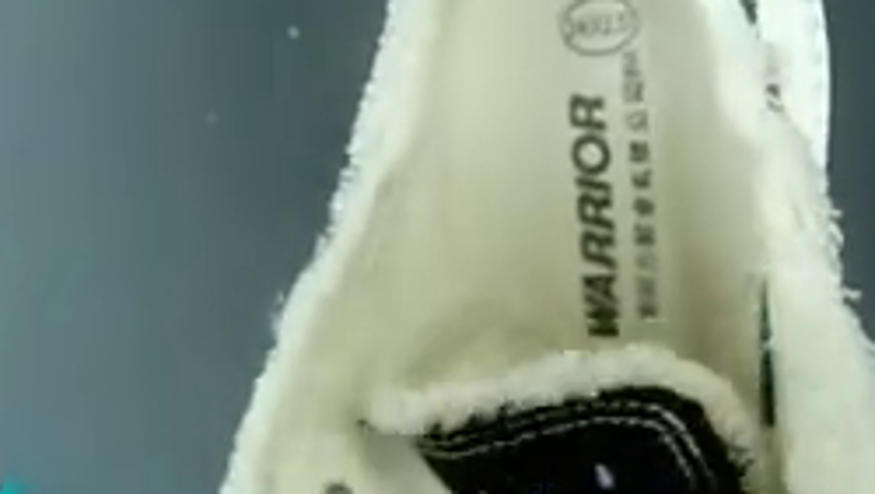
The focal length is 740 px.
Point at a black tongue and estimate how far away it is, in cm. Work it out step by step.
Position in the image: (652, 439)
Edge pixels: (418, 447), (722, 442)
Apparent size = √((722 - 418)² + (447 - 442)²) = 304 px
Actual size ≈ 4.7 cm
Distance from the camera = focal length · actual size / apparent size = 740 · 4.7 / 304 = 11.4 cm
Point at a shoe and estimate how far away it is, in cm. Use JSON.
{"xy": [533, 89], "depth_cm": 13.9}
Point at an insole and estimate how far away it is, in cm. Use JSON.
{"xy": [572, 208], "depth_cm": 13.7}
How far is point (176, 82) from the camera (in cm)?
24.6
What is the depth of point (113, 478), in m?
0.346
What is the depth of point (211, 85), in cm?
23.6
